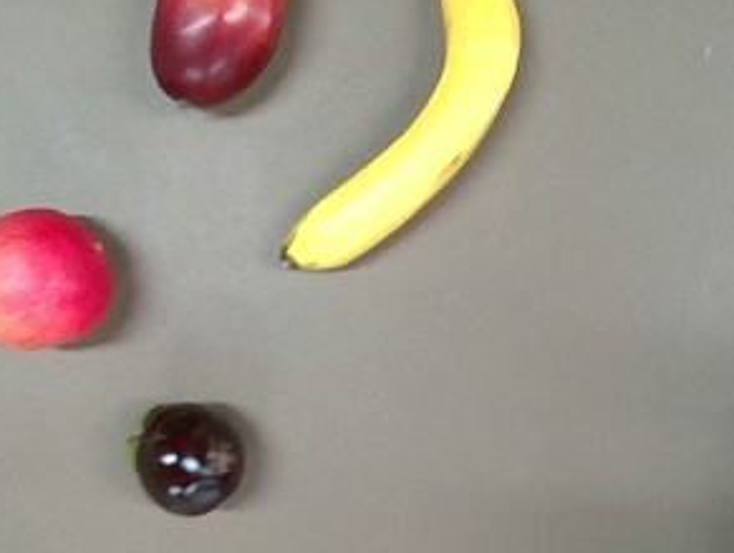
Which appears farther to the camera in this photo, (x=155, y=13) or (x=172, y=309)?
(x=172, y=309)

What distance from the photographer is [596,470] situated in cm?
54.1

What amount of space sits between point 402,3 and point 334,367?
7.90 inches

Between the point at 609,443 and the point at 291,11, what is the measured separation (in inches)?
11.61

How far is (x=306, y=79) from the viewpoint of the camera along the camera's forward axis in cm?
55.4

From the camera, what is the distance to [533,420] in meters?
0.54

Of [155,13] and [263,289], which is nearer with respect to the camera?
[155,13]

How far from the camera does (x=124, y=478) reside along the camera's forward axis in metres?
0.56

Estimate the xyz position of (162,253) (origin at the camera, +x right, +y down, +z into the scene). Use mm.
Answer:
(-116, -12, 560)

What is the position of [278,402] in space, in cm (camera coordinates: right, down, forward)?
(-5.0, 7.3, 55.6)

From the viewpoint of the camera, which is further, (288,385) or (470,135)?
(288,385)

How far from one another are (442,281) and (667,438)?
15.2 centimetres

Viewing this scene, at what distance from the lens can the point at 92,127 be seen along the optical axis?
563mm

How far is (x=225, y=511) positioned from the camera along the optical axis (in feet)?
1.83

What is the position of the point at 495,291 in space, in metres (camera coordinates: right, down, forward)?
(0.071, 0.009, 0.545)

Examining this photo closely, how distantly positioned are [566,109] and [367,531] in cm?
25.8

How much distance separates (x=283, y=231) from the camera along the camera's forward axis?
1.821 ft

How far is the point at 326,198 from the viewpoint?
0.53m

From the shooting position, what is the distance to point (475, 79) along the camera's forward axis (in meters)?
0.51

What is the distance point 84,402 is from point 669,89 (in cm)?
37.0

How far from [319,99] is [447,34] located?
0.08m
